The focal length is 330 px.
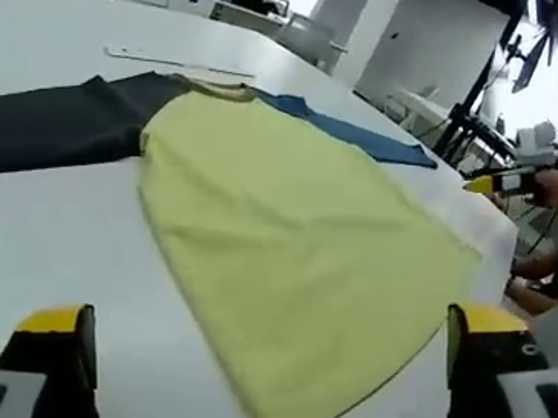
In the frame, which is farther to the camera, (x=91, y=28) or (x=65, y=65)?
(x=91, y=28)

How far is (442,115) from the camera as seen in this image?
2.086 meters

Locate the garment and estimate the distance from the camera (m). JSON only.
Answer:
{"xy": [284, 242], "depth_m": 0.241}

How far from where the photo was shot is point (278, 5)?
378.3cm

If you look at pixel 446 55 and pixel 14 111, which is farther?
pixel 446 55

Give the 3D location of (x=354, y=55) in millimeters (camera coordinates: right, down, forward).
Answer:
(1080, -2108, 4060)

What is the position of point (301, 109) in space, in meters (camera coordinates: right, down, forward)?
(0.037, -0.162, 0.512)

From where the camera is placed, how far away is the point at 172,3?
189.9cm

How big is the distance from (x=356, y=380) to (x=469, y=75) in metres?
5.013

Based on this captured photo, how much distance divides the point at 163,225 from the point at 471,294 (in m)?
0.318

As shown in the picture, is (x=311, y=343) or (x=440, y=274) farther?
(x=440, y=274)

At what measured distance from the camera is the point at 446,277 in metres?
0.306

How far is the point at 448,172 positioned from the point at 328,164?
45.4 cm

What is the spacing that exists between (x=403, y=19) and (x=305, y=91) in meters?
4.985

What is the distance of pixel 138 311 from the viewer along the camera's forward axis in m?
0.151

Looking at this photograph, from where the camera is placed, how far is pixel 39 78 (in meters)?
0.261

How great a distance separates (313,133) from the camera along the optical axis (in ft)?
1.478

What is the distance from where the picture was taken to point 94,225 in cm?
17.6
